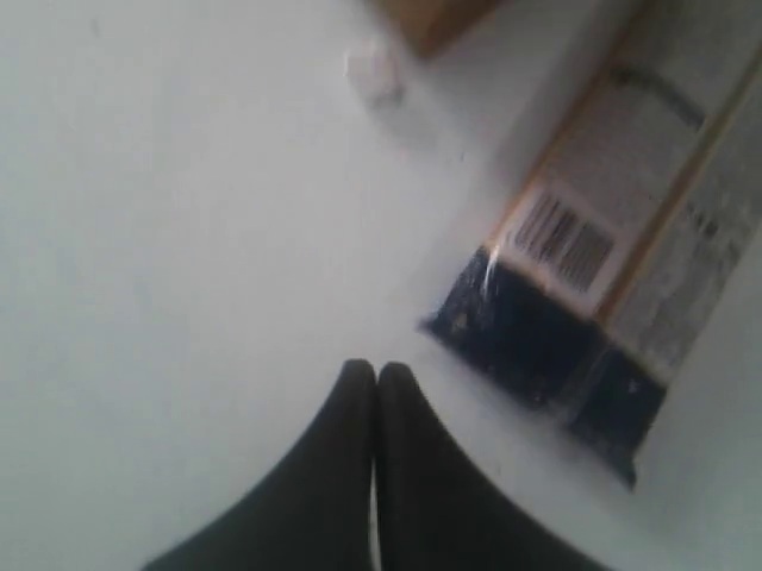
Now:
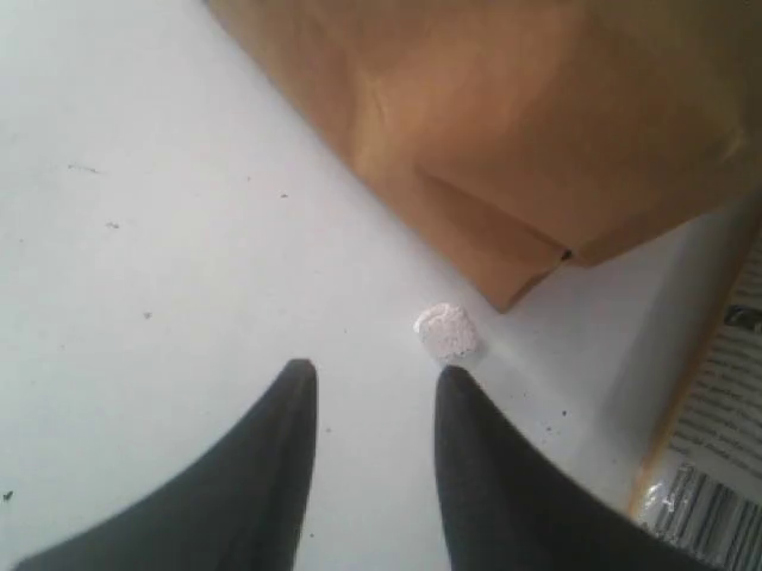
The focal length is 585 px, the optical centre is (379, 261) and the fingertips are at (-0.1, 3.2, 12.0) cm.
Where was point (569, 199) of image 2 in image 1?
out of view
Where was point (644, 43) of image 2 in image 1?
out of view
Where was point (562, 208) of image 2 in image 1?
out of view
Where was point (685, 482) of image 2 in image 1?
[542, 206]
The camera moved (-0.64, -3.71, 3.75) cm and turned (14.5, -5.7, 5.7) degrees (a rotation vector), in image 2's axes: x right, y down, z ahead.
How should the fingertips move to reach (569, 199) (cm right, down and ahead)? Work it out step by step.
Same point in image 1: out of view, so can't triangulate
Depth by eye ≈ 13.4 cm
Right of the camera = (x − centre x) × depth / focal length = (569 − 379) × 13.4 / 585 = 4.4 cm
Down from the camera = (y − centre y) × depth / focal length = (199 − 261) × 13.4 / 585 = -1.4 cm
From the fingertips = (right, down, depth) − fingertips = (4.4, -1.4, 13.4) − (-0.1, 3.2, 12.0) = (4.5, -4.6, 1.4) cm
Between the fingers? no
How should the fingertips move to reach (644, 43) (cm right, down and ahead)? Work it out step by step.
Same point in image 1: out of view, so can't triangulate
Depth by eye ≈ 10.8 cm
Right of the camera = (x − centre x) × depth / focal length = (644 − 379) × 10.8 / 585 = 4.9 cm
Down from the camera = (y − centre y) × depth / focal length = (43 − 261) × 10.8 / 585 = -4.0 cm
From the fingertips = (right, down, depth) − fingertips = (4.9, -4.0, 10.8) − (-0.1, 3.2, 12.0) = (5.0, -7.2, -1.2) cm
Between the fingers? no
